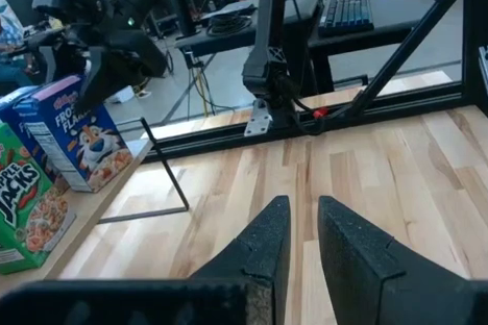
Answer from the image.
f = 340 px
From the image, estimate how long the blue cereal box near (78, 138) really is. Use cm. 12.5
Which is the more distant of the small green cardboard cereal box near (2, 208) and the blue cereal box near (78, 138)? blue cereal box
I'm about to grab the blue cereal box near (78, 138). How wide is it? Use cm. 8.4
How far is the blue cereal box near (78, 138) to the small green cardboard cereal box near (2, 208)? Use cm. 11.5
